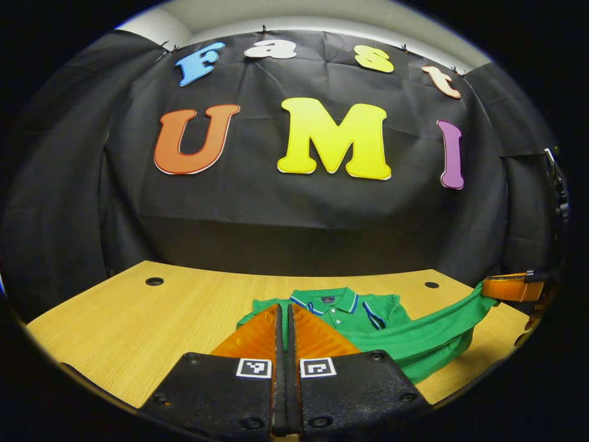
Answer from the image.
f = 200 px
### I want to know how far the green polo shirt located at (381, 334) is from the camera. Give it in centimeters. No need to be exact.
It's roughly 25 cm from the lens.

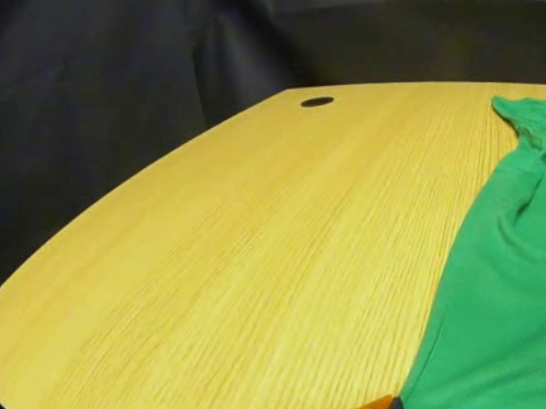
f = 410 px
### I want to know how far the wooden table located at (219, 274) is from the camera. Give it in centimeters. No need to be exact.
It's roughly 28 cm from the lens.

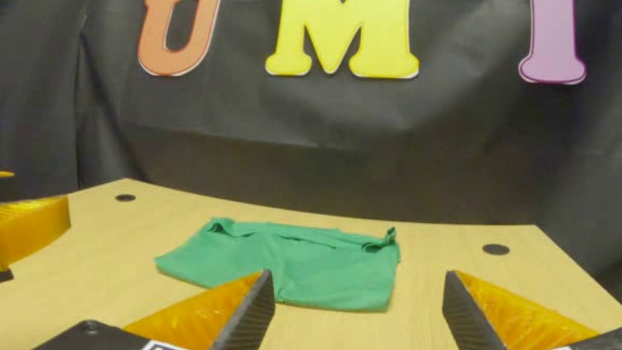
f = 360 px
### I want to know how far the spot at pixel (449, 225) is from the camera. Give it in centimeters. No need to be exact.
It's roughly 71 cm from the lens.

